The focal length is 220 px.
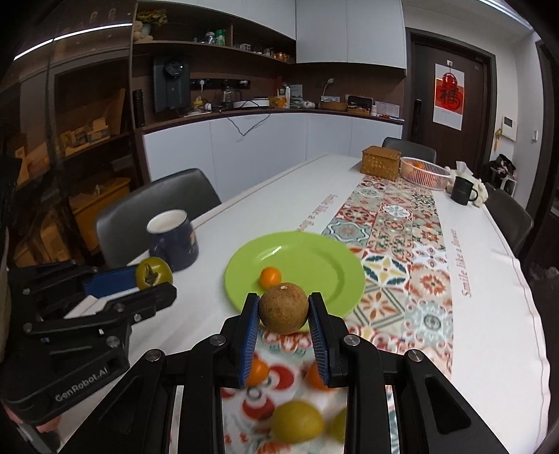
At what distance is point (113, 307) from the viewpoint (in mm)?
82

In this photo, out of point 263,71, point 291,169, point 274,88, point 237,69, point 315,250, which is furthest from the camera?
point 274,88

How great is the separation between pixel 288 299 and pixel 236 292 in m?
0.218

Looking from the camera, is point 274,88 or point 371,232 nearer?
point 371,232

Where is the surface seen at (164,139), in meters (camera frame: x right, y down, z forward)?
(-0.524, -0.408, 0.841)

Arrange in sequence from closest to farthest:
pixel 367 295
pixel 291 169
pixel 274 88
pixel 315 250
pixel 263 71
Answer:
pixel 367 295
pixel 315 250
pixel 291 169
pixel 263 71
pixel 274 88

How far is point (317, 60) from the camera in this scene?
61.17 inches

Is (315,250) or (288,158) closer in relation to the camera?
(315,250)

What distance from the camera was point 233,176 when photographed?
1.306m

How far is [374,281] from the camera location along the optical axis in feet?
1.096

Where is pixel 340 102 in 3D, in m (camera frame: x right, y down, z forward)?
(0.565, -1.183, 1.769)

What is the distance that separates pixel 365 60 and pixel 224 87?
1199mm

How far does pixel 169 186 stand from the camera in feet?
1.734

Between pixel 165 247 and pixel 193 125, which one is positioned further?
pixel 193 125

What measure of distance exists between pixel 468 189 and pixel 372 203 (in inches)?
18.45

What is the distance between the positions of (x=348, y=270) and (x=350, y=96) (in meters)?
2.074

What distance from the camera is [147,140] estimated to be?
773mm

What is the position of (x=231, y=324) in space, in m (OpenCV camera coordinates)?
(-0.022, 0.044, 0.091)

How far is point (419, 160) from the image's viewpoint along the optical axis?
905 millimetres

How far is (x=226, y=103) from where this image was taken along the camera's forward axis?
1423mm

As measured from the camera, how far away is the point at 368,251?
40.5cm

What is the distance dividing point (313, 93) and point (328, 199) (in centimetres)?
194.5

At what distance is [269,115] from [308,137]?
26.77 inches
